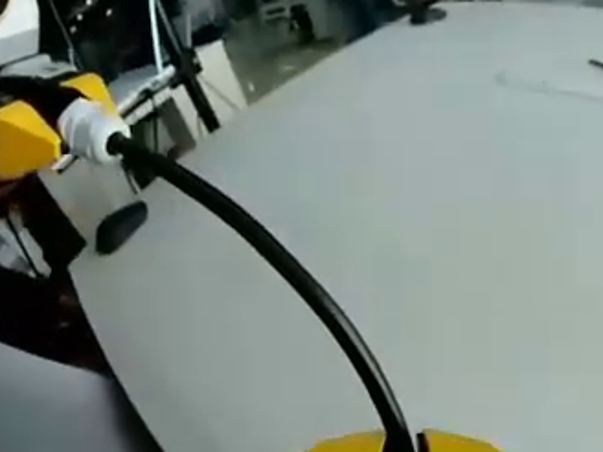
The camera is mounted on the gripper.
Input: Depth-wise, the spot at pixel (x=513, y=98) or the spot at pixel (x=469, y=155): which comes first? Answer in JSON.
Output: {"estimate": "spot at pixel (x=469, y=155)"}
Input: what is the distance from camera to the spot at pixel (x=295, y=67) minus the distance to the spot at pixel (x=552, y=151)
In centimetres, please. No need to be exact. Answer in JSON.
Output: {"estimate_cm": 323}
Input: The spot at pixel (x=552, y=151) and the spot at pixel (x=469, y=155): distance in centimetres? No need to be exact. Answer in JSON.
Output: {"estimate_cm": 9}
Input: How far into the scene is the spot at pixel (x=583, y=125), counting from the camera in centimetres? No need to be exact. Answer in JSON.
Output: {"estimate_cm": 34}
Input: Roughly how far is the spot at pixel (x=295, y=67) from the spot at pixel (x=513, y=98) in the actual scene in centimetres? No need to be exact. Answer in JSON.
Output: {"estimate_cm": 343}
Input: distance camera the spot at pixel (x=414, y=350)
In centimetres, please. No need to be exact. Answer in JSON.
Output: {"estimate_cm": 24}
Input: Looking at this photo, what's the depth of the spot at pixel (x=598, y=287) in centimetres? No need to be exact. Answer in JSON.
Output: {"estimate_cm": 21}
